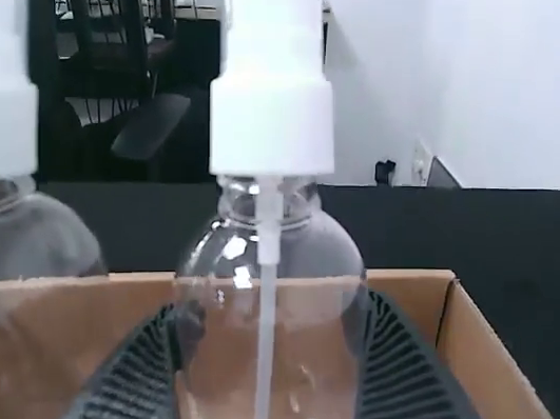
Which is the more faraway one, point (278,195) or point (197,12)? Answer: point (197,12)
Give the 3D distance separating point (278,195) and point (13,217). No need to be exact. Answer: approx. 54mm
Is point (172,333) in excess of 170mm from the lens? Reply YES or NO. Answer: NO
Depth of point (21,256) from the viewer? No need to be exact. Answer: approx. 100mm
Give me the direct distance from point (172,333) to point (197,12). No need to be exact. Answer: approx. 1610mm
